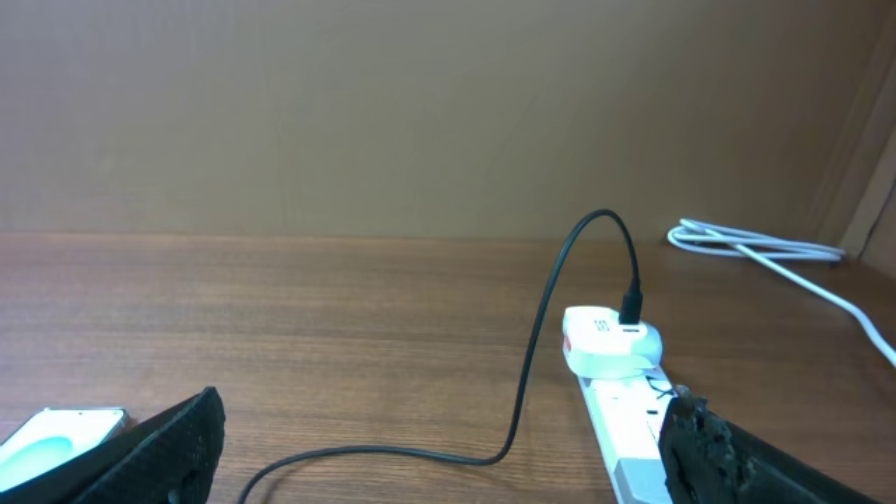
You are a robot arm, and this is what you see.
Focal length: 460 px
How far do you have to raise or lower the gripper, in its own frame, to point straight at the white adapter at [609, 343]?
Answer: Down 13.3 cm
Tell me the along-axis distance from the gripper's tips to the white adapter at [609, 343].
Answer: Approx. 20.9 cm
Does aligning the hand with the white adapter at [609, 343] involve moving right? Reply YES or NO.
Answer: YES
